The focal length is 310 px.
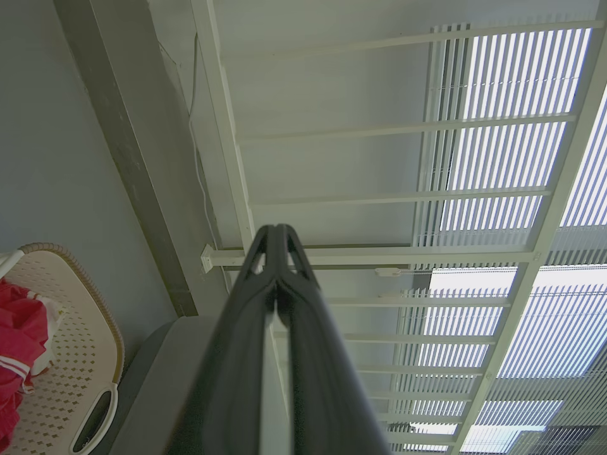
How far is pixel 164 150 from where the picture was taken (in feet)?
2.461

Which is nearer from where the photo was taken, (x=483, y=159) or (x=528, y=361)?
(x=483, y=159)

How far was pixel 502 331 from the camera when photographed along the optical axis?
114.2 cm

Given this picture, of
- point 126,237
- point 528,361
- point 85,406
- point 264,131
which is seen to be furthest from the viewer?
point 528,361

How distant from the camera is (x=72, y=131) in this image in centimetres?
53.5

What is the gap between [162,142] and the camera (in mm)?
744

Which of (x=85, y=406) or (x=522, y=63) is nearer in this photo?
(x=85, y=406)

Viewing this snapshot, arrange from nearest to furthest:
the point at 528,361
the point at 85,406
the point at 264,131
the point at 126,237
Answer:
the point at 85,406 → the point at 126,237 → the point at 264,131 → the point at 528,361

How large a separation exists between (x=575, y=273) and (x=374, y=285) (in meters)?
0.705

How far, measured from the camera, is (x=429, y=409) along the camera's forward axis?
1.479 metres

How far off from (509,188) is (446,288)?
15.38 inches

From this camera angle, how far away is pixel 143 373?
63.1 centimetres

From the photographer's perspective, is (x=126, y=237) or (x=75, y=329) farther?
(x=126, y=237)

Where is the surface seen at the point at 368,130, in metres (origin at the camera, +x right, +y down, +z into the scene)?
(0.152, -0.232, 0.747)

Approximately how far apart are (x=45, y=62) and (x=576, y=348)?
6.521 ft

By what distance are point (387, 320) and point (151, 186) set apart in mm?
980

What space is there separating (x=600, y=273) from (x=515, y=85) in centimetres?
82.6

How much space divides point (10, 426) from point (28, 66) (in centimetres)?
55.4

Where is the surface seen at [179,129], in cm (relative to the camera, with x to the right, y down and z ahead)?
(-35.8, -28.3, 84.1)

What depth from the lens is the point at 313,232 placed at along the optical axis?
1.180 meters

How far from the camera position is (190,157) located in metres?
0.915

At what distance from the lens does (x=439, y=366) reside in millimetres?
1331

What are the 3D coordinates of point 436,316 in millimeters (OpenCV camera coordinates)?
(482, 324, 1192)
